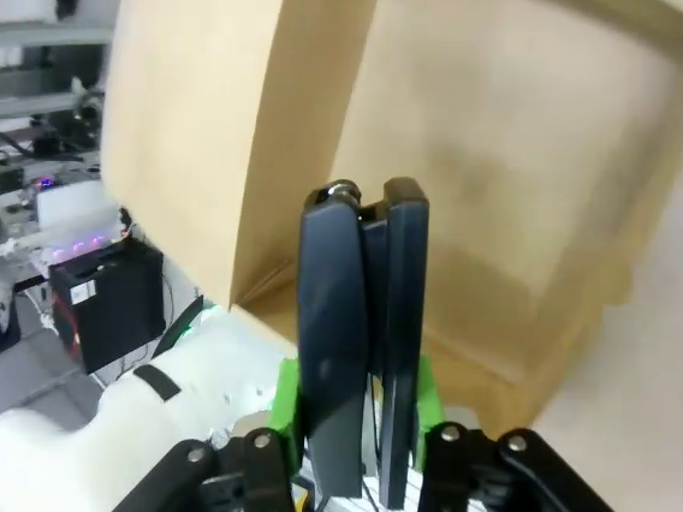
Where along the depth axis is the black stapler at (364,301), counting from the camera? 112 mm.
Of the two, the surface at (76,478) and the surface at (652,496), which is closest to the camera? The surface at (652,496) is nearer.
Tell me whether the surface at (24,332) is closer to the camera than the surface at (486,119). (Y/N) N
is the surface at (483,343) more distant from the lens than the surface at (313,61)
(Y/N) Y
